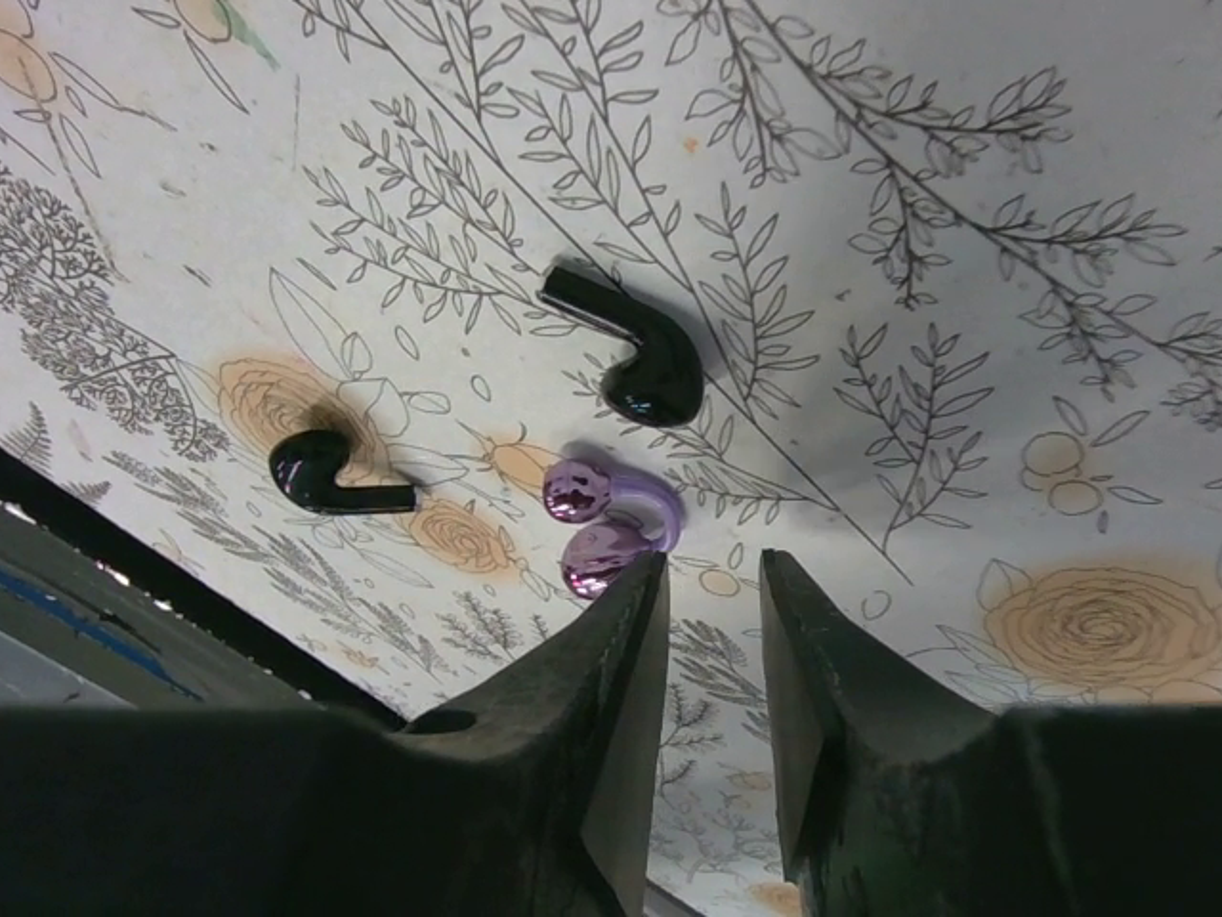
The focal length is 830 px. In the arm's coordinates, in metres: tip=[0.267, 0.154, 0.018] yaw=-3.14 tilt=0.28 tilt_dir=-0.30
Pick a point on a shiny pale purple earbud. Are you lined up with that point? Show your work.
Shiny pale purple earbud: pixel (583, 488)
Spot straight below the gripper: (736, 504)
Error right in the image ~ -0.029 m
Error up in the image ~ 0.002 m
Image right, in the arm's axes = (cos(yaw), sin(yaw)) = (cos(-3.14), sin(-3.14)) = (-1.000, -0.002)
Image up, in the arm's axes = (-sin(yaw), cos(yaw)) = (0.002, -1.000)
Move = error right * image right + error up * image up = -0.029 * (-1.000, -0.002) + 0.002 * (0.002, -1.000) = (0.029, -0.002) m
Target = tip + move = (0.267, 0.154) + (0.029, -0.002) = (0.296, 0.152) m
Length of the move = sqrt(0.029**2 + (-0.002)**2) = 0.029 m
Lined up (within 0.02 m)? 0.029 >= 0.02, so no
